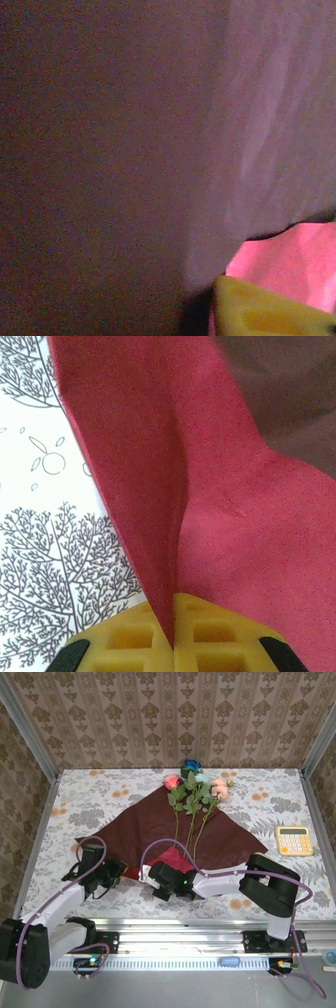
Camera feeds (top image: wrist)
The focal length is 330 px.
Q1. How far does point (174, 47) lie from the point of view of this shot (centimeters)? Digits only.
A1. 10.6

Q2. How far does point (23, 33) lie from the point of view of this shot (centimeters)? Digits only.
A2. 7.8

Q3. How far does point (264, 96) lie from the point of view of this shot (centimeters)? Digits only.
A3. 14.6

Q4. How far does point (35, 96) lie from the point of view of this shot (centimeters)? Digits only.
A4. 8.5

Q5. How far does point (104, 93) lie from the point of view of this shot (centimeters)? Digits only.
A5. 9.7

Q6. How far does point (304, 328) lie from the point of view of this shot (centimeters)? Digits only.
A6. 6.4

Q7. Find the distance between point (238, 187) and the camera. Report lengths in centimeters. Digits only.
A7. 15.7

